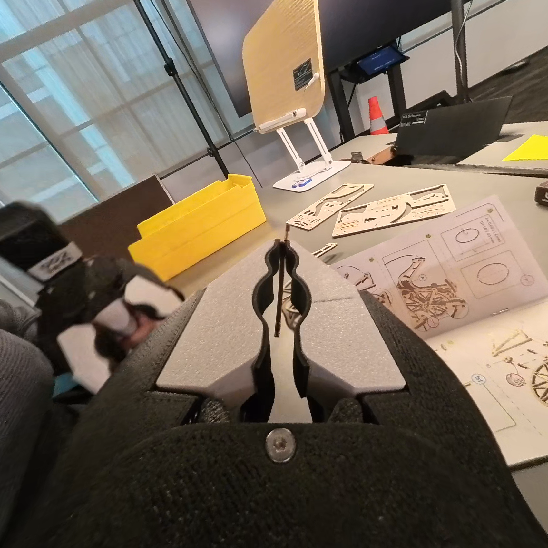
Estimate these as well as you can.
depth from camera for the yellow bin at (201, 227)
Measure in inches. 21.2 in
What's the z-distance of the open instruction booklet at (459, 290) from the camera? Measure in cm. 20.5 cm
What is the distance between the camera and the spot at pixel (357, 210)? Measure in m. 0.441 m
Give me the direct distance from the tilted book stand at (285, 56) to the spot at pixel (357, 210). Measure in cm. 41.6 cm
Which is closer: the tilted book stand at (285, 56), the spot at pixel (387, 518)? the spot at pixel (387, 518)
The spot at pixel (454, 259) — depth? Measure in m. 0.208 m
